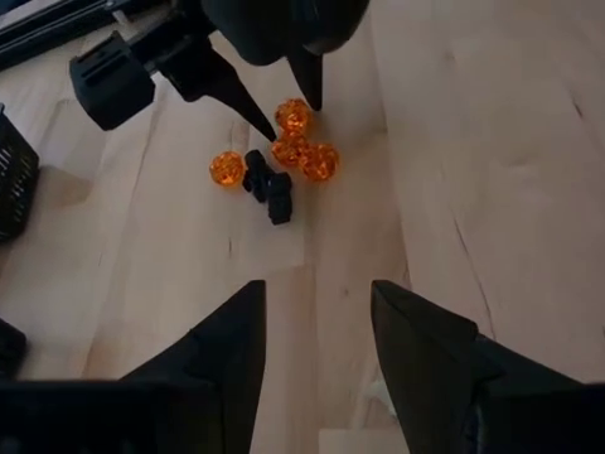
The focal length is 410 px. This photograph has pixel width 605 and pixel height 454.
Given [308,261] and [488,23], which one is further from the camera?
[488,23]

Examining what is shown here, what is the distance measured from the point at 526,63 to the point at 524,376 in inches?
9.08

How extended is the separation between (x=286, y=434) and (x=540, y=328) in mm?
115

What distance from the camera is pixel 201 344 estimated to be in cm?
6.8

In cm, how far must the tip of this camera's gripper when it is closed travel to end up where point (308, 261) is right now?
11.0

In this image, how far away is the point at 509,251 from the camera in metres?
0.18

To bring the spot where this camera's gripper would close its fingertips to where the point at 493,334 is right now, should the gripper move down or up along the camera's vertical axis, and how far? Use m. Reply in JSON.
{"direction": "down", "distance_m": 0.024}

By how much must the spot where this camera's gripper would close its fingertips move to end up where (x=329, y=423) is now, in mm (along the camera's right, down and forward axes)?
(4, 64, 65)

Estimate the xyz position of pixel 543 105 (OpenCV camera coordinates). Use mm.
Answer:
(127, -64, 218)

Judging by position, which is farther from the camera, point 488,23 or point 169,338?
point 488,23

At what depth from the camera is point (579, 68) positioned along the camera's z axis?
0.22 metres

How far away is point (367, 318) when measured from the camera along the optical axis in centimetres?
19.2

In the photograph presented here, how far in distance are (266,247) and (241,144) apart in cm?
9.3

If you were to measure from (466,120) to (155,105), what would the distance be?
10.35 inches

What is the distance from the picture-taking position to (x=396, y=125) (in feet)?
0.81

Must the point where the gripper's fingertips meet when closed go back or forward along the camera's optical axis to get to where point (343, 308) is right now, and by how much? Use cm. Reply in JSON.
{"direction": "forward", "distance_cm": 8.9}

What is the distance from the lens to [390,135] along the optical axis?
0.804 feet

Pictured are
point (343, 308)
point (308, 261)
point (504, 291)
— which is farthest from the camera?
point (308, 261)

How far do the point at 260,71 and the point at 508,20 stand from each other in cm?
17.8

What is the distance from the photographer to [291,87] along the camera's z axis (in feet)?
0.99

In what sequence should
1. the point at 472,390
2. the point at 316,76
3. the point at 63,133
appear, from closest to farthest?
the point at 472,390 → the point at 316,76 → the point at 63,133

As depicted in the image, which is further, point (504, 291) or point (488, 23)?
point (488, 23)

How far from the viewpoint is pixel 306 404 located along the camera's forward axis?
0.18m

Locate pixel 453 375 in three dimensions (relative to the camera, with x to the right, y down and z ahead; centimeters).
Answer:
(2.5, 2.5, 6.8)

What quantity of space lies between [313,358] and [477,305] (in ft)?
0.25

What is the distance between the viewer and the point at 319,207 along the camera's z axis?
23.6 cm

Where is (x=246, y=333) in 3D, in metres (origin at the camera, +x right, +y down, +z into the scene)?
(-0.010, 0.019, 0.074)
